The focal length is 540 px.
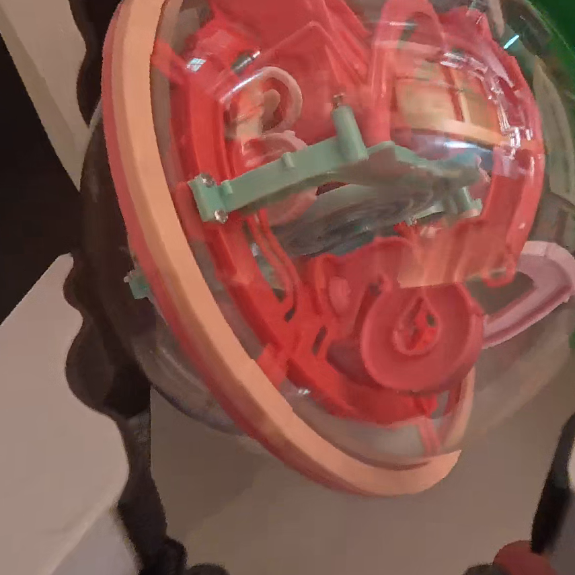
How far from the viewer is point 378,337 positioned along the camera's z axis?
107 mm

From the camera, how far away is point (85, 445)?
79mm

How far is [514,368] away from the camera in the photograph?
11.3 centimetres

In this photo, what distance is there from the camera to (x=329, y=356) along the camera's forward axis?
0.357 feet

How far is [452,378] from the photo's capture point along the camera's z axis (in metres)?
0.110

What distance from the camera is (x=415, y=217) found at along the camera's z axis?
4.11 inches

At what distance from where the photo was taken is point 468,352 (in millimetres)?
108

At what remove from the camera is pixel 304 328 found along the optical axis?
0.108 metres
